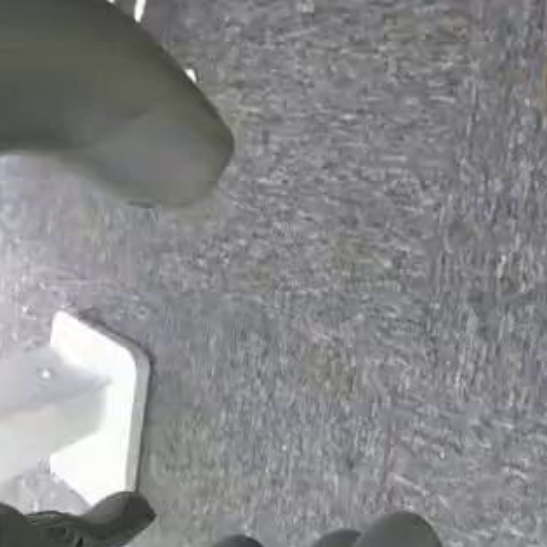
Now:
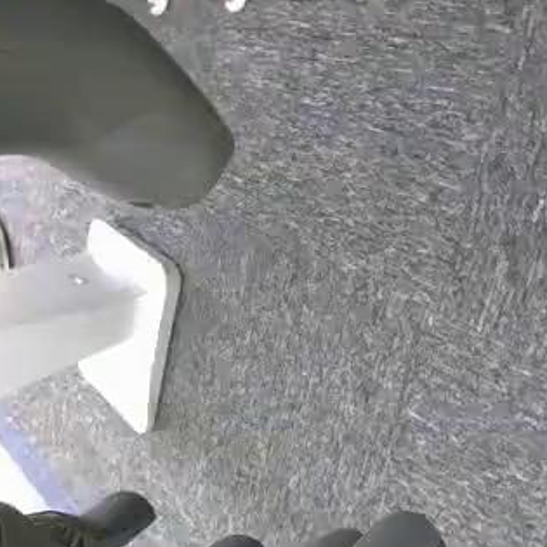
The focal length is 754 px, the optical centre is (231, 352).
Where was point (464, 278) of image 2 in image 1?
[436, 338]
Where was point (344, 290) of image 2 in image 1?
[317, 361]
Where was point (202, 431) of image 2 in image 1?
[183, 517]
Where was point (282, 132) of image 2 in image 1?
[241, 212]
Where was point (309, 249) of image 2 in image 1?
[278, 323]
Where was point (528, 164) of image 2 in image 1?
[487, 223]
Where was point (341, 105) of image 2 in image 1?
[297, 181]
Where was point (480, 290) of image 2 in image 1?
[453, 349]
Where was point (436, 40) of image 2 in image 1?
[385, 114]
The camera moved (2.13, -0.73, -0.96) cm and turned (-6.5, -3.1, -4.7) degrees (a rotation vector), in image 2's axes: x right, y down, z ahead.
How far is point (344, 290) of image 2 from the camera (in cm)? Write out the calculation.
Same point in image 1: (317, 361)
Lens distortion: small
Corrected for the turn = (317, 361) rotated by (6.5, 3.1, 4.7) degrees = (362, 284)
Disparity in x = 362 − 344 = 18 px
Pixels from centre = 362 − 231 = 131 px
Depth = (focal length × move right − pixels from centre × move ahead) ÷ disparity = (754 × 2.13 − 131 × (-0.96)) ÷ 18 = (1606.02 − (-125.76)) ÷ 18 = 1731.78 ÷ 18 = 96.2 cm
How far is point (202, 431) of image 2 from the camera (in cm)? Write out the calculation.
Same point in image 1: (183, 517)
Lens distortion: small
Corrected for the turn = (183, 517) rotated by (6.5, 3.1, 4.7) degrees = (215, 426)
Disparity in x = 215 − 202 = 13 px
Pixels from centre = 215 − 231 = -16 px
Depth = (focal length × move right − pixels from centre × move ahead) ÷ disparity = (754 × 2.13 − (-16) × (-0.96)) ÷ 13 = (1606.02 − 15.36) ÷ 13 = 1590.66 ÷ 13 = 122.4 cm
